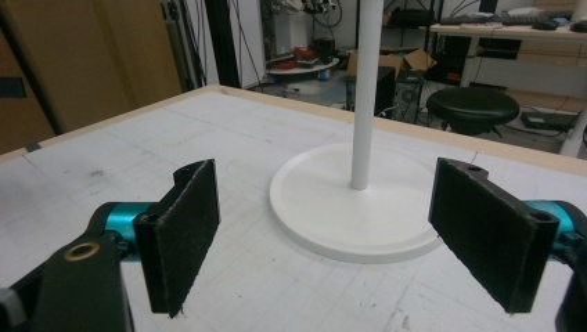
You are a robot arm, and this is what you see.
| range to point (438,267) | 10.1 in |
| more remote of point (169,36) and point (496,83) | point (169,36) |
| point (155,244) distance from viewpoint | 2.5 in |
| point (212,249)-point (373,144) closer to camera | point (212,249) |
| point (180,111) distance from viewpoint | 24.9 in |
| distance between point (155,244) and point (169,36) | 95.6 in |
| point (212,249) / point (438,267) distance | 8.1 in |
